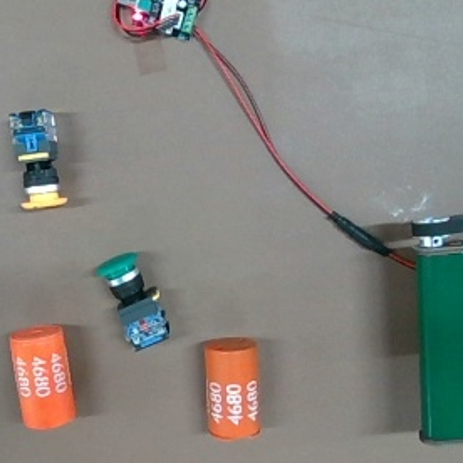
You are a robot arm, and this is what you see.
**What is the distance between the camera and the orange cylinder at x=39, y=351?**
541 mm

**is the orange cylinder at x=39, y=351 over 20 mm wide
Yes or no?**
yes

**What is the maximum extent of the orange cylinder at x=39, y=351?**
84 mm

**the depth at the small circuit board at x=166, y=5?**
519 mm

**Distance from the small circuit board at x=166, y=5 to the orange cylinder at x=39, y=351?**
299 mm

